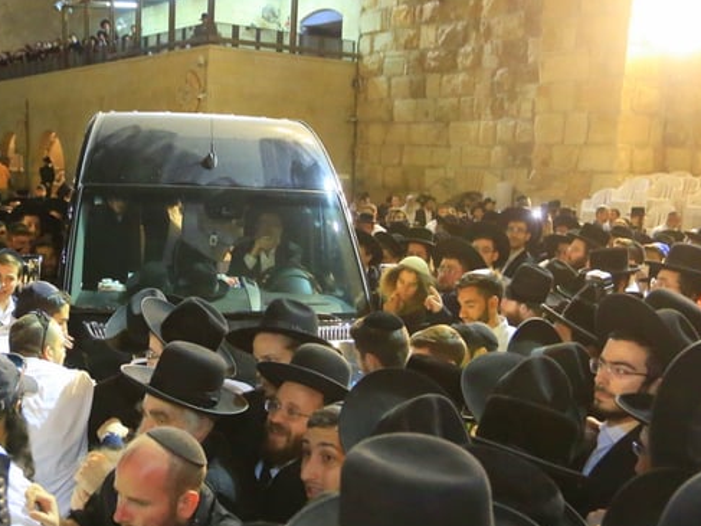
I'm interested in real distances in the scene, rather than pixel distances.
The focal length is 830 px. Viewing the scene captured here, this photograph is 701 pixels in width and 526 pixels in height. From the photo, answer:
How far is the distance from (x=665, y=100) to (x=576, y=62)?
5.77 ft

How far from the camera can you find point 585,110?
17.0 metres

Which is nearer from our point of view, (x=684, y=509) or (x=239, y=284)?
(x=684, y=509)

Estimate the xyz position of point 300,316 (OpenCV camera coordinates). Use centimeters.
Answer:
(-32, 32, 493)

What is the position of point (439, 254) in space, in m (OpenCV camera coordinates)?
(0.84, -0.06, 8.62)

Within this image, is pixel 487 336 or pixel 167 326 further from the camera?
pixel 487 336

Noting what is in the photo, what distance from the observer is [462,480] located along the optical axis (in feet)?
5.79

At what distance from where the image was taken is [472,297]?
6074 millimetres

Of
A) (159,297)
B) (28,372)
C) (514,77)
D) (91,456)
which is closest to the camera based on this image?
(91,456)

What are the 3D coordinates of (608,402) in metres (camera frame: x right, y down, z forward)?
(1.10, 0.62, 3.82)

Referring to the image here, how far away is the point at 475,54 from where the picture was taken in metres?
19.7

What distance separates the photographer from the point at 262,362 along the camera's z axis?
3861 millimetres

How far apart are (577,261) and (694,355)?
5.82 meters

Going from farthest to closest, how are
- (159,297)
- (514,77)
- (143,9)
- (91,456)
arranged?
1. (143,9)
2. (514,77)
3. (159,297)
4. (91,456)

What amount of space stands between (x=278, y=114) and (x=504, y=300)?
50.1ft

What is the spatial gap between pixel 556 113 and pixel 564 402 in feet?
48.7

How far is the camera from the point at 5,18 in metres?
38.8

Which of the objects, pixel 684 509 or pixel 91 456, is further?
pixel 91 456

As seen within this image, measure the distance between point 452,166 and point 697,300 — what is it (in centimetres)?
1377

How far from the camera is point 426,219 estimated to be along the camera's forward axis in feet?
53.9

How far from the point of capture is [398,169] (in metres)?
21.4

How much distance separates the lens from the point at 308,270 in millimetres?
6305

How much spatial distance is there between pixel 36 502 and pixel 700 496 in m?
2.02
